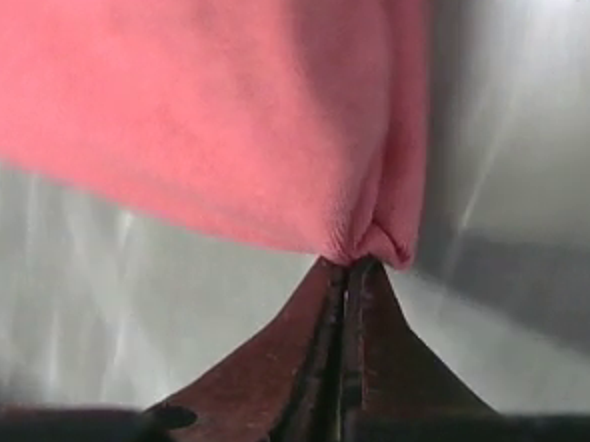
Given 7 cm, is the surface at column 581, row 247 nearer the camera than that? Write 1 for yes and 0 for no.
0
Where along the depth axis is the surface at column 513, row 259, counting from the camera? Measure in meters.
0.136 m
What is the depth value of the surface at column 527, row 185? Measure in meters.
0.127 m
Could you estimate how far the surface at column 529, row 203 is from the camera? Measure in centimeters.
12.8 cm
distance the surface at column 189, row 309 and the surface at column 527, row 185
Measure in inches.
4.3 in
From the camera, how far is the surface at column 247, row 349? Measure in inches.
3.9 in
